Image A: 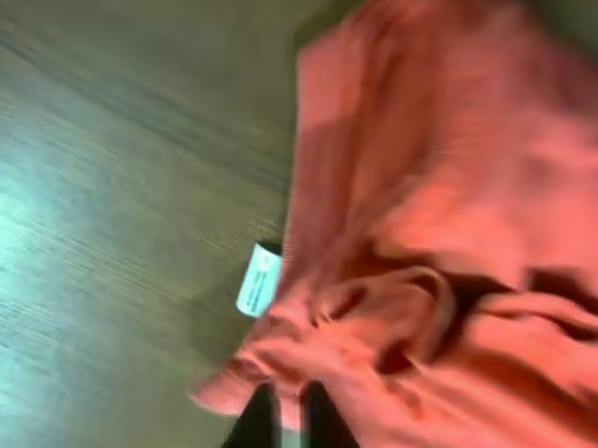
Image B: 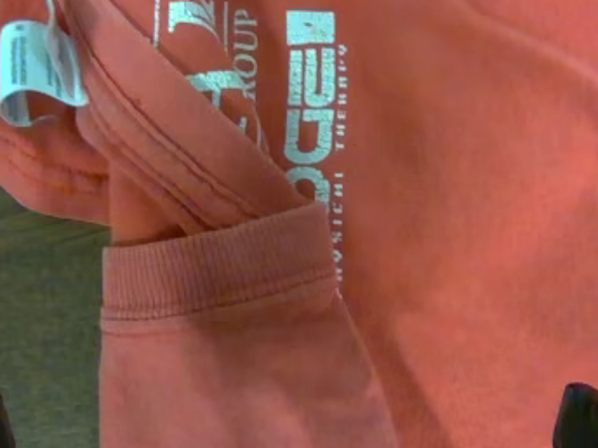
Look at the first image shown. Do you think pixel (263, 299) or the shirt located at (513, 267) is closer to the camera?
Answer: the shirt located at (513, 267)
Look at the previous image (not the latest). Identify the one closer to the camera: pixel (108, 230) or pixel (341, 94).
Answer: pixel (341, 94)
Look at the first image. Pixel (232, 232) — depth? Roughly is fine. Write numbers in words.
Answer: twenty centimetres
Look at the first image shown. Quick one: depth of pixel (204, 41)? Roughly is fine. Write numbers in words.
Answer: seventeen centimetres
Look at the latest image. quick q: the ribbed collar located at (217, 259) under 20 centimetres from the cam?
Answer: yes
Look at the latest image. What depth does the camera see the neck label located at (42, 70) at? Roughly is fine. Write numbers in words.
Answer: sixteen centimetres
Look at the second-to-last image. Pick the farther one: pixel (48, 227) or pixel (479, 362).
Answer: pixel (48, 227)
